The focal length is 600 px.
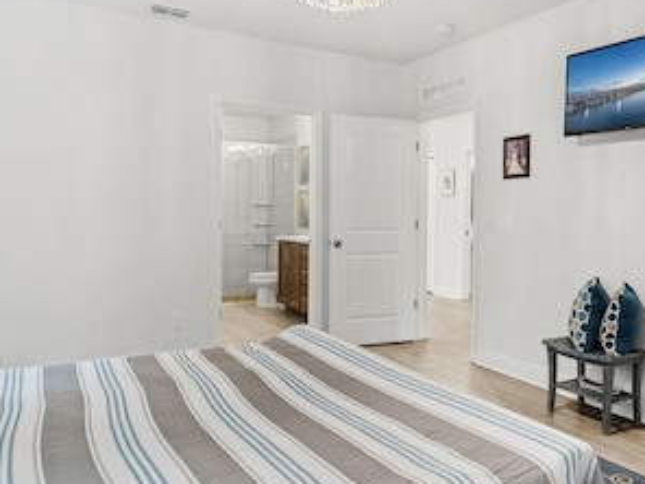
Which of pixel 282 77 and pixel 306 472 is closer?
pixel 306 472

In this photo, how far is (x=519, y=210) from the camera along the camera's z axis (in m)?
4.13

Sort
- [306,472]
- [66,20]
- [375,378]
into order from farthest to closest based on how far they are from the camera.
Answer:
[66,20], [375,378], [306,472]

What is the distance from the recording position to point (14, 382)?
7.83 feet

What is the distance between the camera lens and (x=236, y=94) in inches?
184

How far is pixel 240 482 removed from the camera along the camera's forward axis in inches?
59.3

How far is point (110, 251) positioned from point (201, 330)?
865 millimetres

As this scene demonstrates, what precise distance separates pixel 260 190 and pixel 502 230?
14.0 ft

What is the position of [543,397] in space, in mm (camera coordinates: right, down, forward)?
(1452, 1009, 3744)

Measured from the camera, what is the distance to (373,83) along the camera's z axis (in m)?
5.27

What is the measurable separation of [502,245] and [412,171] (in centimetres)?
135

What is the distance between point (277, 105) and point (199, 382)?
9.81 ft

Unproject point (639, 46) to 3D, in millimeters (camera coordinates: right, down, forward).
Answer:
(1772, -1087, 3095)

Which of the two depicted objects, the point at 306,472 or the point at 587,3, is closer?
the point at 306,472

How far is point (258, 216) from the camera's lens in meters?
7.98

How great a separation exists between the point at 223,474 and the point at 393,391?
2.52 feet

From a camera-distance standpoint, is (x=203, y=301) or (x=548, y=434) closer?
(x=548, y=434)

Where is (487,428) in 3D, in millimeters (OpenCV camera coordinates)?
(505, 560, 1764)

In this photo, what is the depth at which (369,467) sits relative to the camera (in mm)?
1540

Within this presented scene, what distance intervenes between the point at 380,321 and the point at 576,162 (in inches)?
91.3

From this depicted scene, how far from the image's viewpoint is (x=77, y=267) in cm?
429

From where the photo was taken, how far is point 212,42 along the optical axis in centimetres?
459

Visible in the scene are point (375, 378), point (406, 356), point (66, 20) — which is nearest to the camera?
point (375, 378)
